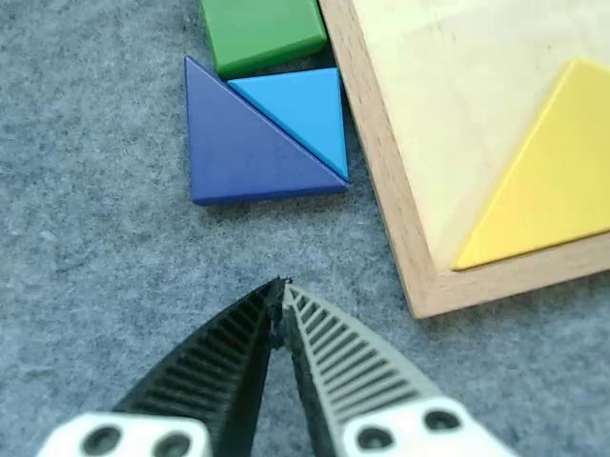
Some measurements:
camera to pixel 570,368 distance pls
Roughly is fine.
12 cm
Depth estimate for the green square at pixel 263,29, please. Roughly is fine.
13 cm
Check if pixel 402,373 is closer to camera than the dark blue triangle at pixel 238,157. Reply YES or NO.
YES
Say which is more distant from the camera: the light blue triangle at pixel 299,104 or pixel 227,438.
the light blue triangle at pixel 299,104
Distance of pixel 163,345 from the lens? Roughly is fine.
14 cm
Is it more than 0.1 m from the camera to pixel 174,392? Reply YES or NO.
NO
